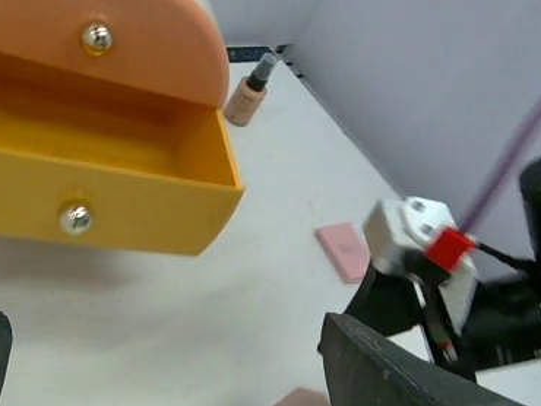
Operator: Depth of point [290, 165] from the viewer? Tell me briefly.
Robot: 0.759 meters, roughly.
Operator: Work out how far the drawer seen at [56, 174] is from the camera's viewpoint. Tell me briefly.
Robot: 0.342 meters from the camera.
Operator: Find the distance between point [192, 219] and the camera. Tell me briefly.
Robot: 0.409 meters.
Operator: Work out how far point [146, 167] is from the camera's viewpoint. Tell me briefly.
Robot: 0.478 meters, roughly.
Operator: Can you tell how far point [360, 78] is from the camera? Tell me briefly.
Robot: Estimated at 0.925 meters.
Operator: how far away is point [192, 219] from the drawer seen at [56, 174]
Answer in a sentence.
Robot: It comes to 0.105 meters.
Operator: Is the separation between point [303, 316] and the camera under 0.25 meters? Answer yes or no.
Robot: No
